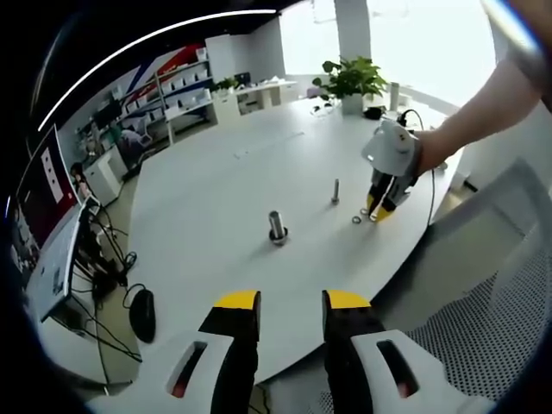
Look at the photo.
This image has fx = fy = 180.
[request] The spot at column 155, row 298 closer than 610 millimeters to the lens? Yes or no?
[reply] Yes
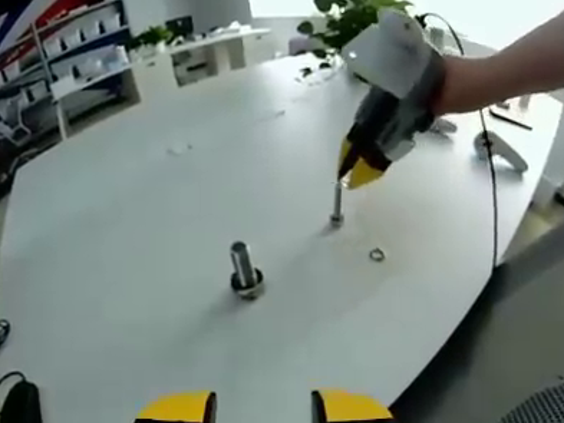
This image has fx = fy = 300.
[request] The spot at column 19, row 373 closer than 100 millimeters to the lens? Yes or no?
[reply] No
